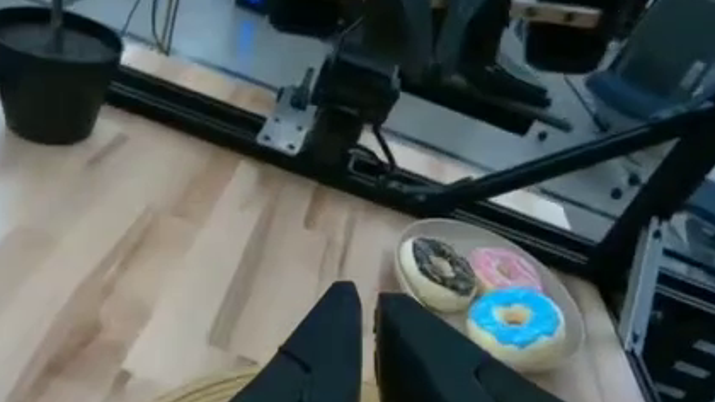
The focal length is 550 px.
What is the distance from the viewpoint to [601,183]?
10.079ft

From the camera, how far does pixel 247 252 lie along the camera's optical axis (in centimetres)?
50.2

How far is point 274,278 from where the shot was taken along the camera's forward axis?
0.49 m

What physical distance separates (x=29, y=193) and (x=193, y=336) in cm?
20.2

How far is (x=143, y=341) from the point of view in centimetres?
38.2

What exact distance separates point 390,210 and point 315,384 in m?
0.59

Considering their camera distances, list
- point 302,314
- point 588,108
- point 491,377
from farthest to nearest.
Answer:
point 588,108, point 302,314, point 491,377

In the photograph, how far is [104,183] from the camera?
0.51 meters

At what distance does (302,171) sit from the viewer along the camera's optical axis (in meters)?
0.65

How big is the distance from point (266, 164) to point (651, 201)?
1.418 feet

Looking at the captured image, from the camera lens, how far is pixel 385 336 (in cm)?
9.0

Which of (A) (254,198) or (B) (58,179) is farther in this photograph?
(A) (254,198)

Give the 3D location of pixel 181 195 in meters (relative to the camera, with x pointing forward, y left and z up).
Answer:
(0.534, 0.174, 0.006)

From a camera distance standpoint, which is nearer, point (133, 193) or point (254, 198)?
point (133, 193)

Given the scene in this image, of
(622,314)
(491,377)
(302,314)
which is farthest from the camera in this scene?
(622,314)

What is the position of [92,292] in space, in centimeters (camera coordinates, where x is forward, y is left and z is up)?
(40.0, 19.9, -6.8)

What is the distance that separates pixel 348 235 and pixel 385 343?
0.49m

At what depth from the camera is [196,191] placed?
1.791ft

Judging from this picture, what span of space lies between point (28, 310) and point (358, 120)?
1.231ft

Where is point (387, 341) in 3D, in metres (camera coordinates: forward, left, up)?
(0.089, -0.005, -0.023)

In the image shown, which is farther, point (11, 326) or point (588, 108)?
point (588, 108)

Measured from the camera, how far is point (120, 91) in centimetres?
62.0

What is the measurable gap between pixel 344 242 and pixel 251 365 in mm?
197
